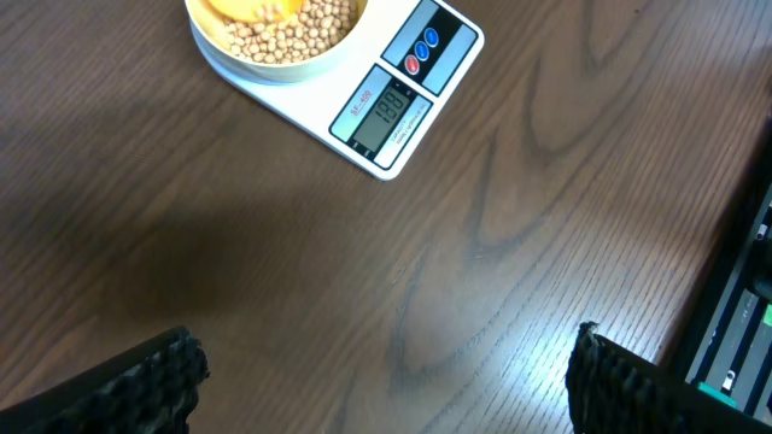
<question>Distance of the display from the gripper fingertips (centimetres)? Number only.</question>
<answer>23.9</answer>
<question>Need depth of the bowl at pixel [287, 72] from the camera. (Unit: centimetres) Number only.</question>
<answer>27.4</answer>
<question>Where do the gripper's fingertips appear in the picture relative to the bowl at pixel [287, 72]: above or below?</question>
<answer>below</answer>
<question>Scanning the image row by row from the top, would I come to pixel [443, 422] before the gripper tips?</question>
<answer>no</answer>
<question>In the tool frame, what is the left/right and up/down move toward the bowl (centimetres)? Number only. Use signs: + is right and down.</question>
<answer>-7.1, -4.3</answer>
